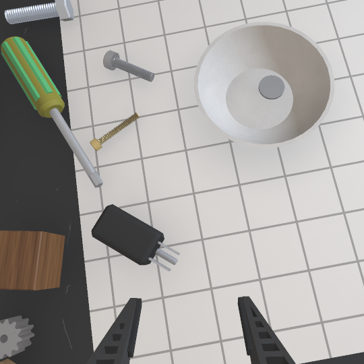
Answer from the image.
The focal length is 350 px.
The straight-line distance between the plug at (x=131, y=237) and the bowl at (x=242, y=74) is 6.3 inches.
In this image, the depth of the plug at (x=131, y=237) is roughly 9.7 inches.
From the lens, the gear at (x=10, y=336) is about 9.8 inches away.
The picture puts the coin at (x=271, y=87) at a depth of 11.2 inches.
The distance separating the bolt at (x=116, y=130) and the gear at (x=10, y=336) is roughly 6.6 inches.
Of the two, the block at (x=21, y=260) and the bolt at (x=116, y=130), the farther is the bolt.
